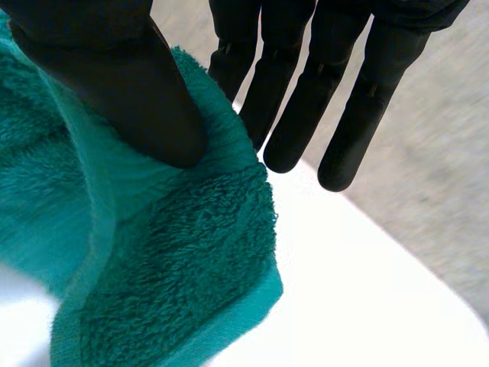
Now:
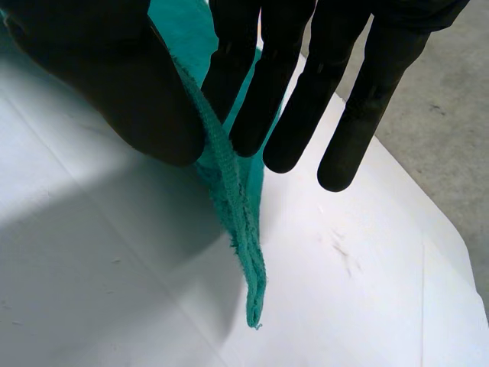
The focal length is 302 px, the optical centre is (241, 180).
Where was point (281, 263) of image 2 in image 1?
out of view
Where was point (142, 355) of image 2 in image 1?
out of view
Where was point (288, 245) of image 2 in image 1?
out of view
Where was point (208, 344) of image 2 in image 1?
out of view
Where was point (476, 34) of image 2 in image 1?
[447, 140]
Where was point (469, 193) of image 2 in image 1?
[475, 274]
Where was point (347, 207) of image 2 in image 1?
[364, 323]
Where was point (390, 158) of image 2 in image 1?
[394, 248]
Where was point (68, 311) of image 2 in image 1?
out of view
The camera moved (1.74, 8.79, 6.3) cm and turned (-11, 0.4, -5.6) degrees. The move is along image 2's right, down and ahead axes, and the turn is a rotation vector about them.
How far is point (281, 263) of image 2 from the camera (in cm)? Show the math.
In image 1: out of view, so can't triangulate
Depth by eye ≈ 22.6 cm
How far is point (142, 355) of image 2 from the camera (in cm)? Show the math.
In image 1: out of view, so can't triangulate
Depth by eye ≈ 14.0 cm
